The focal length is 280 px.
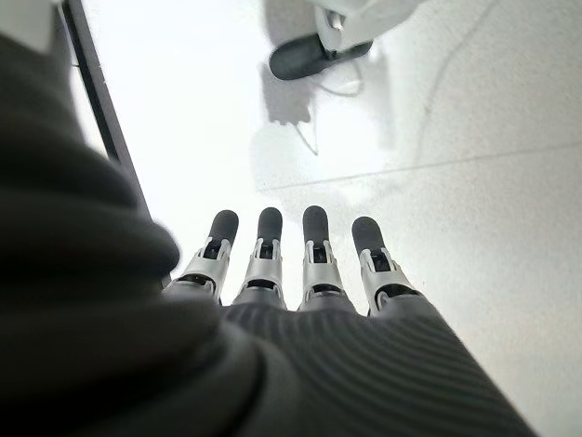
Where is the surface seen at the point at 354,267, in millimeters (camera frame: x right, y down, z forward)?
(142, 110, 632)

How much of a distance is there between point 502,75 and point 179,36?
1.888 feet

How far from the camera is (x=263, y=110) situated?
1.798ft

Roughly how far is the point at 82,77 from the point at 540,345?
3.554 feet

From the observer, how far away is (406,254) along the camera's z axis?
60.5 cm

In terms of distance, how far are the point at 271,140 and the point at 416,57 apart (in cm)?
29.0

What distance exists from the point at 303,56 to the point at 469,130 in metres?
0.321

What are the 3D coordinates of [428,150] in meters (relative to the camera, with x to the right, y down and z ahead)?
(0.253, -0.127, 0.534)

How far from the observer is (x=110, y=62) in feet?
1.774

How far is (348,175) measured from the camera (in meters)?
0.568

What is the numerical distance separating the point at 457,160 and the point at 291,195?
0.317 m

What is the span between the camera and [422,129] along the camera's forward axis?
20.64 inches

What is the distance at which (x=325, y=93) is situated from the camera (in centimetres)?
52.5

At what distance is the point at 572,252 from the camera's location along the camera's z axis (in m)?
0.558

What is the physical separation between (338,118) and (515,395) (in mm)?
772

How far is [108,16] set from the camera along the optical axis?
1.679ft

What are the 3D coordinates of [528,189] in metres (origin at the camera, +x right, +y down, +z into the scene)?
(0.431, -0.053, 0.533)

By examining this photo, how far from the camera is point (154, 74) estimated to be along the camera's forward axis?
1.784 feet
